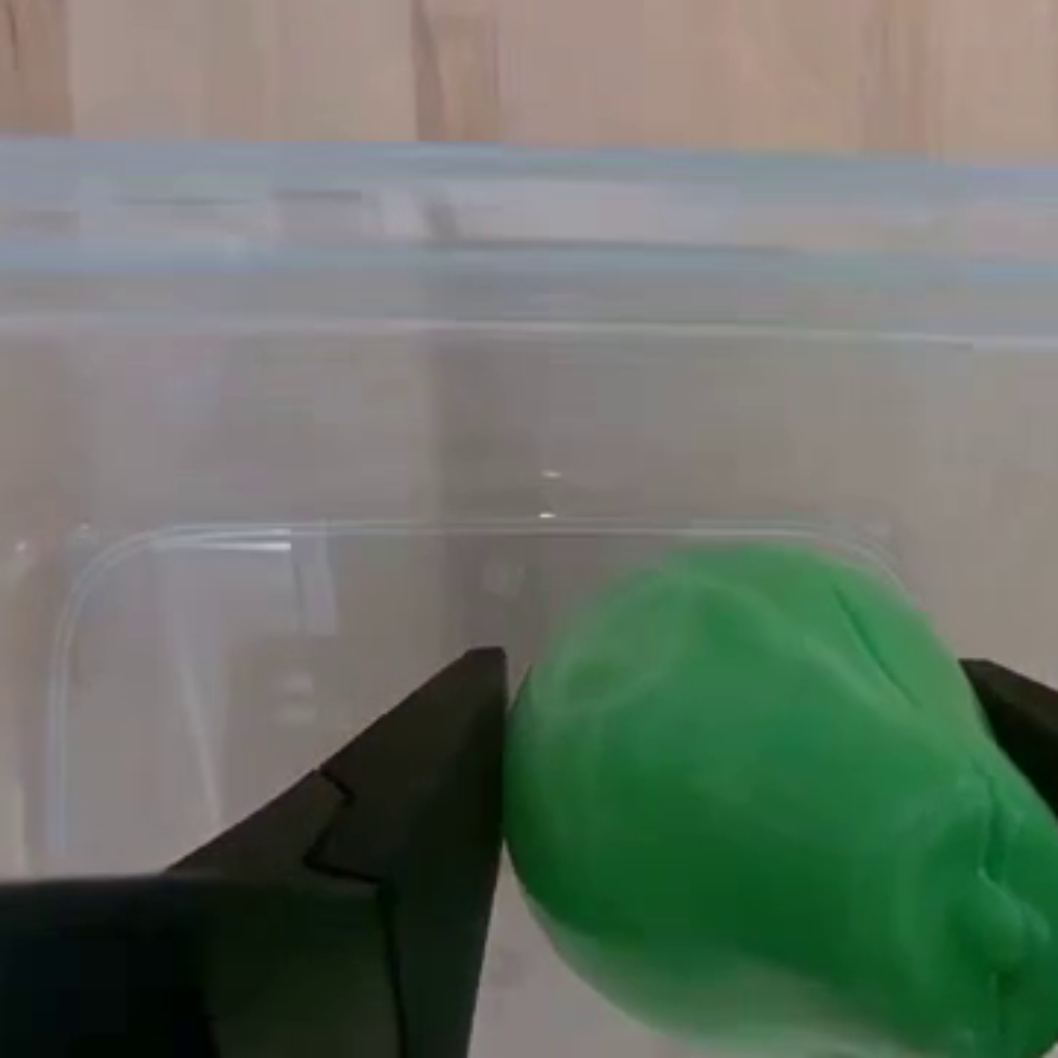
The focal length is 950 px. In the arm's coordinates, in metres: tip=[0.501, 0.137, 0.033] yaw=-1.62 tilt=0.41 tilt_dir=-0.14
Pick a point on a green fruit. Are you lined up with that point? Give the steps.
Green fruit: at (777, 794)
Where the gripper would land: (730, 695)
Gap right in the picture ≈ 0.000 m
Gap up in the picture ≈ -0.005 m
Picture right, in the arm's axes = (cos(yaw), sin(yaw)) = (cos(-1.62), sin(-1.62)) = (-0.049, -0.999)
Picture up, in the arm's axes = (-sin(yaw), cos(yaw)) = (0.999, -0.049)
Move = gap right × picture right + gap up × picture up = 0.000 × (-0.049, -0.999) + (-0.005) × (0.999, -0.049) = (-0.005, 0.000) m
Target = tip + move = (0.501, 0.137) + (-0.005, 0.000) = (0.496, 0.137) m
Distance to move = √((-0.005)² + 0.000²) = 0.005 m
Lined up (within 0.02 m)? 0.005 < 0.02, so yes
